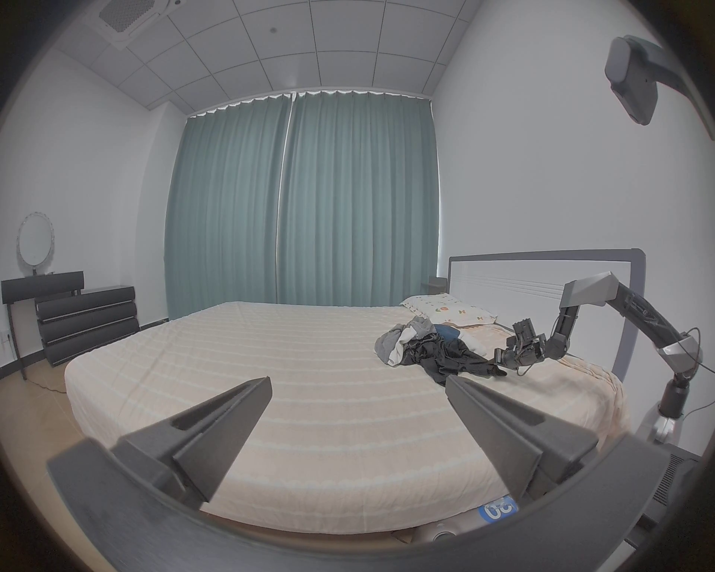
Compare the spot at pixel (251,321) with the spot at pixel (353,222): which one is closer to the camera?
spot at pixel (251,321)
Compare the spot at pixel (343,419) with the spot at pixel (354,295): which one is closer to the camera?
spot at pixel (343,419)
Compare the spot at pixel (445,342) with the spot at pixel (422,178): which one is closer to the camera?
spot at pixel (445,342)
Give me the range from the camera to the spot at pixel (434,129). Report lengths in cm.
181
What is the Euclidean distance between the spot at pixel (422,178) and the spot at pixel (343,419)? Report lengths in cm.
223
